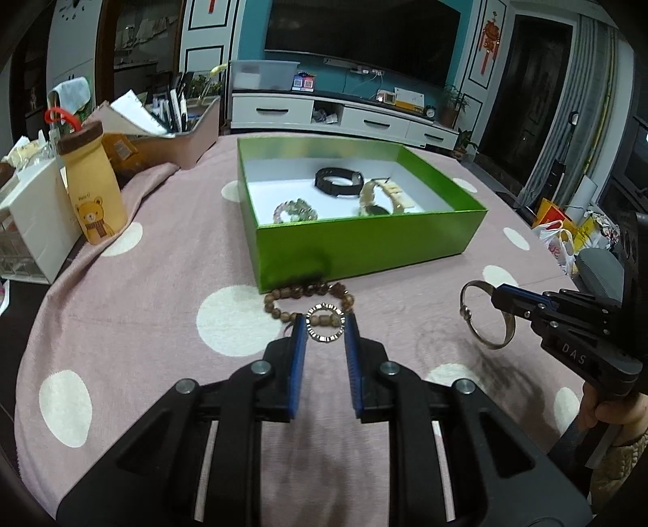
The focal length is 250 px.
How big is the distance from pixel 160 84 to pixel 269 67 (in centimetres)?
246.0

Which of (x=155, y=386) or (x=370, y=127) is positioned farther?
(x=370, y=127)

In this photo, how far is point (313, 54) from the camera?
4.861 ft

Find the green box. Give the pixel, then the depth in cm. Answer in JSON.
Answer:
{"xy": [365, 243], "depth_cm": 21.4}

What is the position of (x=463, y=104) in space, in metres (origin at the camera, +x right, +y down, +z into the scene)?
(1.406, -1.536, 1.876)

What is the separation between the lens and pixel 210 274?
0.714ft

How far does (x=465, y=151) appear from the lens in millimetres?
2249

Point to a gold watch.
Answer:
(381, 199)

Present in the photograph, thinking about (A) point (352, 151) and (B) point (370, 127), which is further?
(B) point (370, 127)

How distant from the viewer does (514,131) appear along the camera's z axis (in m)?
2.037

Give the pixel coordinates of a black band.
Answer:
(338, 181)

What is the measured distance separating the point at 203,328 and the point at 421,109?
251.6 cm

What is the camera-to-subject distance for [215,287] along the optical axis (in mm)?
208

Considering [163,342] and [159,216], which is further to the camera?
[159,216]

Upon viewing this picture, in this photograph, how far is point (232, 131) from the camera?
5.311ft

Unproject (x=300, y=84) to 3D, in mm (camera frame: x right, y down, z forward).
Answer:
(-173, -1295, 1538)

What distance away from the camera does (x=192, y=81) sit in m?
1.309

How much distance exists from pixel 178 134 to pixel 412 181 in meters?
0.392

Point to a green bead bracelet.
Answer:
(295, 211)

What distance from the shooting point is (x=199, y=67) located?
4.482ft

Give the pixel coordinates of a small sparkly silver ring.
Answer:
(325,323)

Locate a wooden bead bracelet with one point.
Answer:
(308,299)

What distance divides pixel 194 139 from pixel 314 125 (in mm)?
1595
